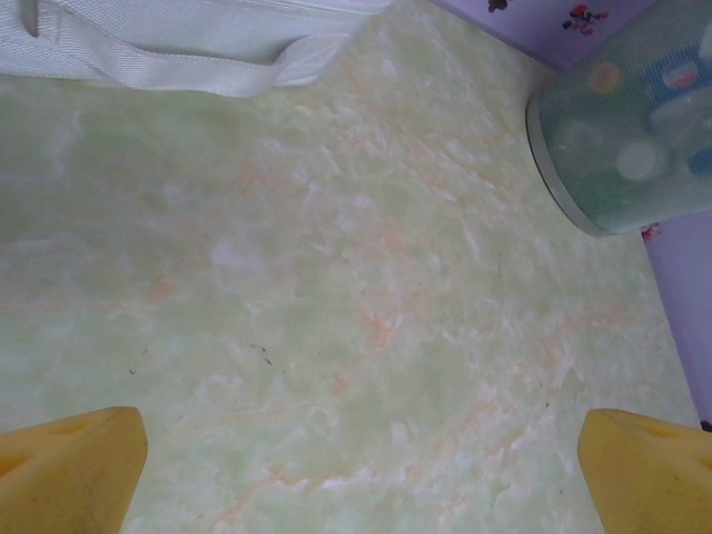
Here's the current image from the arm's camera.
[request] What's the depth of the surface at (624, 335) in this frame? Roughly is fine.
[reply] about 520 millimetres
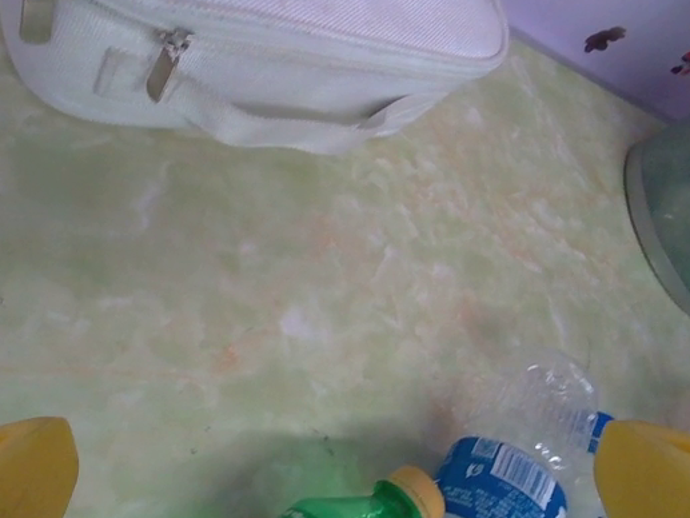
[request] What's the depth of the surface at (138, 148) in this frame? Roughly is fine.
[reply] about 260 millimetres
